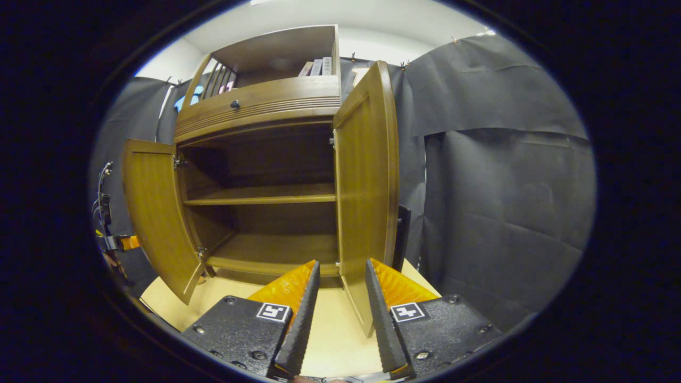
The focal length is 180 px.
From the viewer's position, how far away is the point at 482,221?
20.47 inches

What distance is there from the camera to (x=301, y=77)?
300mm

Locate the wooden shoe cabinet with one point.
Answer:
[257,103]

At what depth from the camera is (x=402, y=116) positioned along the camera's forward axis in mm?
849

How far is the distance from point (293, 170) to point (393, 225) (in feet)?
1.921

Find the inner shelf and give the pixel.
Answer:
(260, 194)

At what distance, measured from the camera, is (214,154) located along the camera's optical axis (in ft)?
1.791

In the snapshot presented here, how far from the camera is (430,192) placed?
0.868 m

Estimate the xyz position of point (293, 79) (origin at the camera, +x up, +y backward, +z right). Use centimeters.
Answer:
(31.0, -29.9, -11.2)

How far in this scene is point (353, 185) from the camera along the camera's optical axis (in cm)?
25.0

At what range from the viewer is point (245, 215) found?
2.300 feet

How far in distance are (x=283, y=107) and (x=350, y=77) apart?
2.478ft

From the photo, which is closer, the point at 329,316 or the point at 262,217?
the point at 329,316

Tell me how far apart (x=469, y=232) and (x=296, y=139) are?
879 millimetres

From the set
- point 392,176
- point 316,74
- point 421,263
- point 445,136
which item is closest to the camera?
point 392,176

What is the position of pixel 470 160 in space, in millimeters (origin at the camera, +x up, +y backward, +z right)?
(170, -555, 545)

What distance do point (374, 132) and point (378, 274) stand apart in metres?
0.141

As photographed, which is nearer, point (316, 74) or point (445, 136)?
point (316, 74)

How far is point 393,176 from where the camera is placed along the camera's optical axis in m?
0.135
